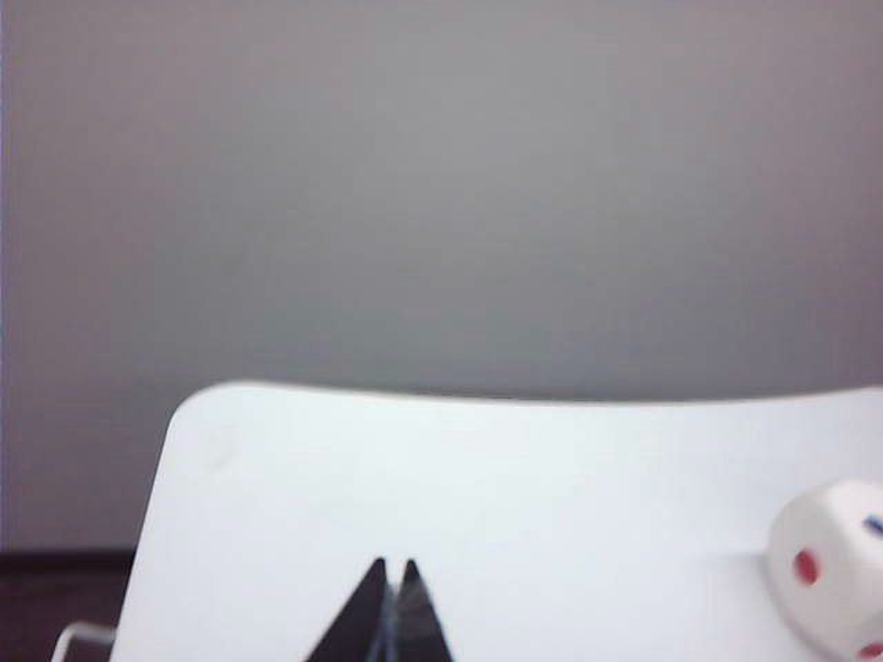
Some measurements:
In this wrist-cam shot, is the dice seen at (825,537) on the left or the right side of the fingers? Right
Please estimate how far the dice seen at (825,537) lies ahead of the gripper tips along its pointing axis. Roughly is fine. 20 centimetres
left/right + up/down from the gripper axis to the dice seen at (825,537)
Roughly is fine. Right: 22 centimetres, down: 20 centimetres
